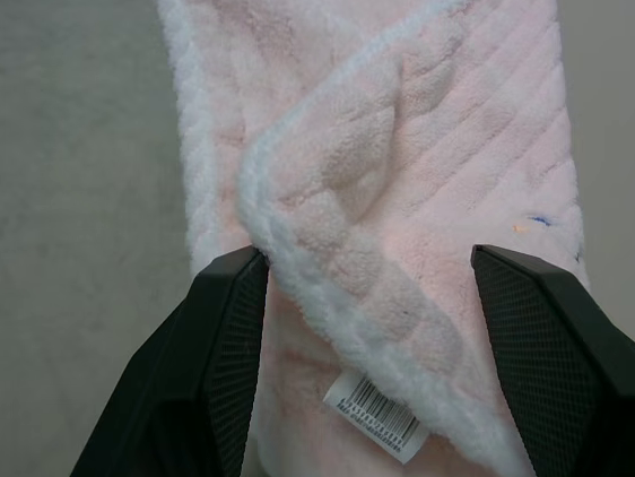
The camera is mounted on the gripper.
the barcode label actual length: 0.9 in.
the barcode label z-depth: 3.5 in.
